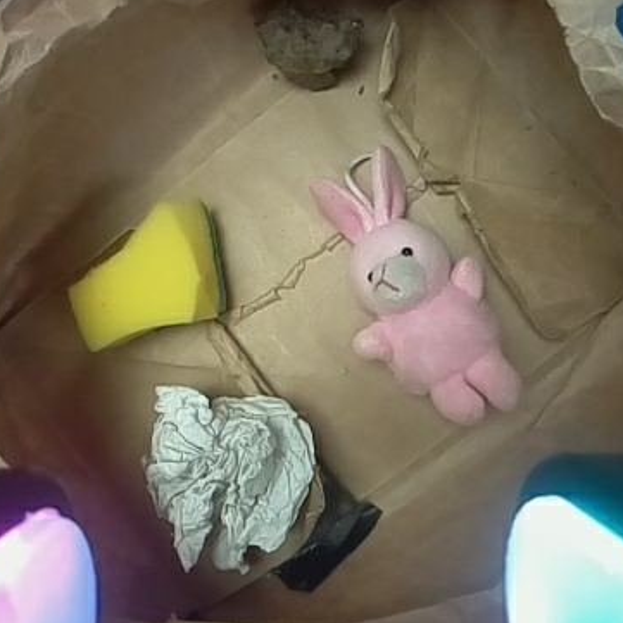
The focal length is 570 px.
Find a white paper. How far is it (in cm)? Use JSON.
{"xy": [226, 473], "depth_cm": 20.3}
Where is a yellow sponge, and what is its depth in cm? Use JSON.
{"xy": [151, 273], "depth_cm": 20.8}
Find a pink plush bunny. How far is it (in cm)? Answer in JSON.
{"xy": [421, 308], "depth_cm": 20.4}
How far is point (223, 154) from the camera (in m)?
0.24
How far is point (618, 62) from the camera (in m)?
0.13
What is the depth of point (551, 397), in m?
0.23
